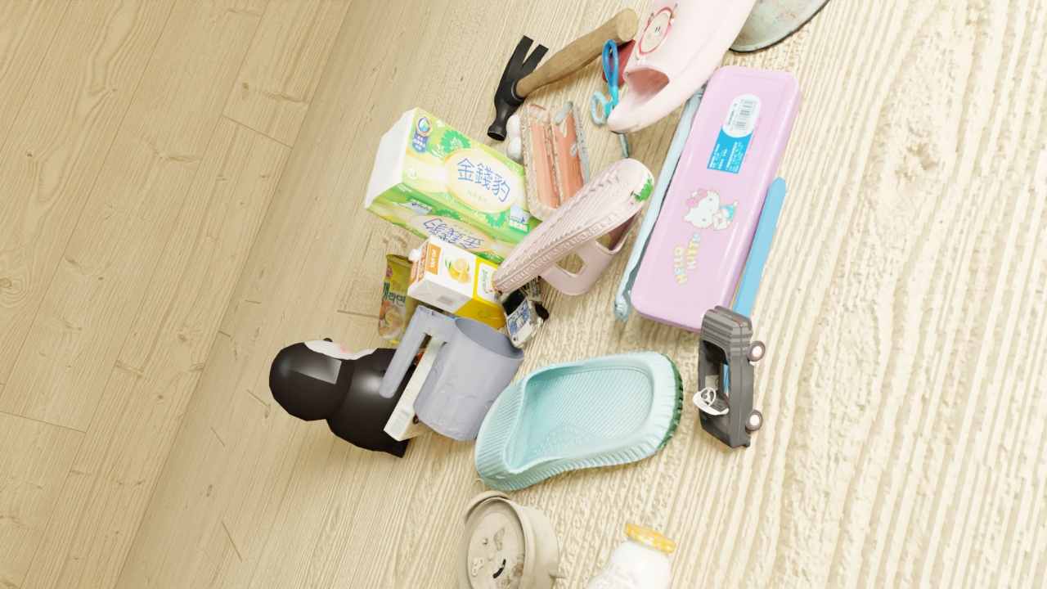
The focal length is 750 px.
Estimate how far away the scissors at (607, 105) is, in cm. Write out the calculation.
Edges: (610, 39), (624, 157)
Physical size across the line of sight ~ 12.2 cm
Size in the image = sqrt((624 - 610)**2 + (157 - 39)**2) = 119 px
Distance from the camera = focal length * physical size / size in the image = 750 * 12.2 / 119 = 76.9 cm
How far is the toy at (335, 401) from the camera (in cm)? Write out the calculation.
Edges: (269, 376), (411, 376)
Physical size across the line of sight ~ 17.8 cm
Size in the image = 411 - 269 = 142 px
Distance from the camera = focal length * physical size / size in the image = 750 * 17.8 / 142 = 94.0 cm
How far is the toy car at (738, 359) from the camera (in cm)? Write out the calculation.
Edges: (733, 311), (729, 447)
Physical size across the line of sight ~ 9.0 cm
Size in the image = sqrt((733 - 729)**2 + (447 - 311)**2) = 136 px
Distance from the camera = focal length * physical size / size in the image = 750 * 9.0 / 136 = 49.6 cm
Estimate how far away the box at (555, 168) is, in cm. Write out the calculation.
Edges: (531, 103), (545, 219)
Physical size across the line of sight ~ 13.1 cm
Size in the image = sqrt((545 - 531)**2 + (219 - 103)**2) = 117 px
Distance from the camera = focal length * physical size / size in the image = 750 * 13.1 / 117 = 84.0 cm
